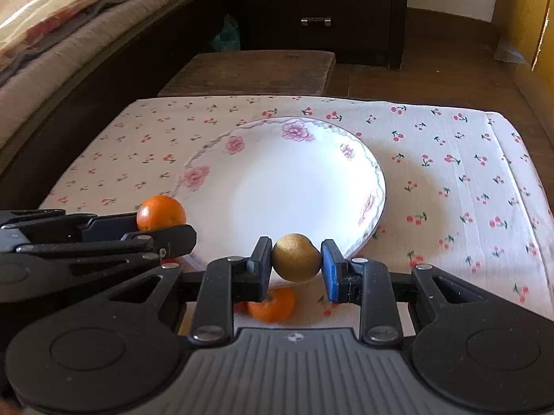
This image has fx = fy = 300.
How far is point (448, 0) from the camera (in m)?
0.969
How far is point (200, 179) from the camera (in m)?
0.277
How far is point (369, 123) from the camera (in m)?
0.338
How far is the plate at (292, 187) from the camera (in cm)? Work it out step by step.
True span ≈ 18.4 cm
Opposite edges: (172, 193), (385, 182)
Span in pixels = √((385 − 172)² + (193 − 182)²) = 213 px
Distance = focal length × true span ÷ span in pixels = 300 × 18.4 ÷ 213 = 25.9 cm
